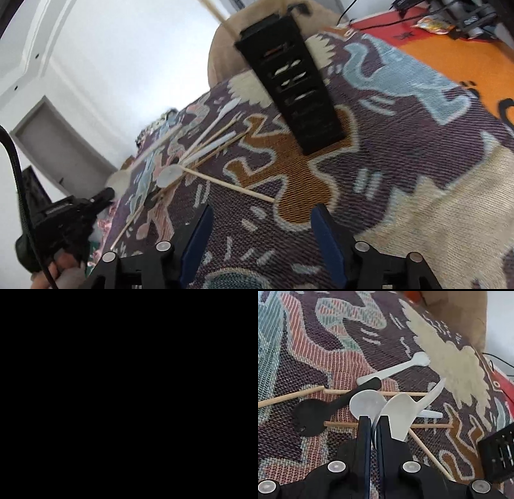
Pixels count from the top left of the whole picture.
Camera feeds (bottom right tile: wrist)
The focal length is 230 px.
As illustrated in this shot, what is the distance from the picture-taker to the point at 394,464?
91 mm

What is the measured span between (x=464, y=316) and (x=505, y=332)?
677 mm

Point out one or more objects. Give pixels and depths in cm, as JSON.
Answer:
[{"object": "white plastic spoon", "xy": [405, 411], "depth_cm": 15.4}, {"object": "white utensil", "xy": [396, 368], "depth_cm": 30.1}, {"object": "black spork", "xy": [315, 417], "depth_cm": 18.8}]

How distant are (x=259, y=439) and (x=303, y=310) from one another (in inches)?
6.78

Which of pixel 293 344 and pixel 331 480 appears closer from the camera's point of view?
pixel 331 480

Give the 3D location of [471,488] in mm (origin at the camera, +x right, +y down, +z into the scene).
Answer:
(31, 35, 73)

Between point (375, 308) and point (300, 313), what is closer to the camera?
point (300, 313)

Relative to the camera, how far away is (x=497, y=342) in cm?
117.5

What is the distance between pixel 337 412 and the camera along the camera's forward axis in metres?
0.205

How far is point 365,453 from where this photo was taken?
9.6cm

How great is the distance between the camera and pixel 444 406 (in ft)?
1.075

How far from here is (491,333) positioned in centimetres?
123.4

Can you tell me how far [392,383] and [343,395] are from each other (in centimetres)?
8.3

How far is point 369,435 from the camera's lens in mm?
110

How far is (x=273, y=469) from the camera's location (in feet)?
0.472

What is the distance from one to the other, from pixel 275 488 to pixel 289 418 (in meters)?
0.112

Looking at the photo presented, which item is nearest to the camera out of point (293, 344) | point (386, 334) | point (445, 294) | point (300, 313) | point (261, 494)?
point (261, 494)

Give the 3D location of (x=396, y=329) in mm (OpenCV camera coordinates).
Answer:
(17, -109, 364)
